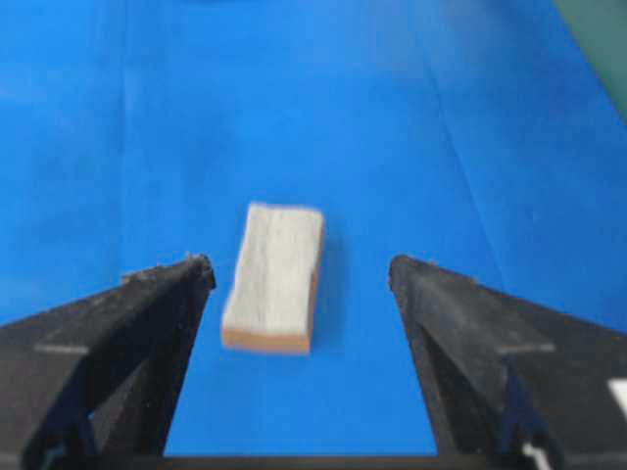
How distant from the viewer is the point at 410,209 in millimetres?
461

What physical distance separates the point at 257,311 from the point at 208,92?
0.769 ft

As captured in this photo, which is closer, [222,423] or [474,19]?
[222,423]

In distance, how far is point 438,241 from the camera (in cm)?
44.4

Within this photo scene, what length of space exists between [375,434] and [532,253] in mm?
174

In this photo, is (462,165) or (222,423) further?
(462,165)

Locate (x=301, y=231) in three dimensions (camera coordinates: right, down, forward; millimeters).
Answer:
(-5, -8, 404)

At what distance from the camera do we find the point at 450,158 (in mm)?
495

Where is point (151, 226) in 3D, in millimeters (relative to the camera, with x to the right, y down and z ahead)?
(-110, -12, 445)

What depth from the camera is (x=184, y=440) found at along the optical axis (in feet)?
1.17

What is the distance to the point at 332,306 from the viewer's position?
0.41 m

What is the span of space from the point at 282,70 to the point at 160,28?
125 mm

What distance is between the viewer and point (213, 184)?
0.47 metres

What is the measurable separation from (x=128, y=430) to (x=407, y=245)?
1.118 feet

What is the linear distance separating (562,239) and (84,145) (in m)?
0.36

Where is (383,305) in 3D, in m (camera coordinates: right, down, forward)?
(0.048, 0.040, 0.411)

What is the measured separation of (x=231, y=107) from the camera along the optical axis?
1.698ft

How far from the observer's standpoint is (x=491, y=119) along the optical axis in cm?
52.0

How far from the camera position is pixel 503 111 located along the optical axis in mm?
527

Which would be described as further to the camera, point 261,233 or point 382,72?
point 382,72

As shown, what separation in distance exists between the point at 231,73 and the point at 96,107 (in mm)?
115
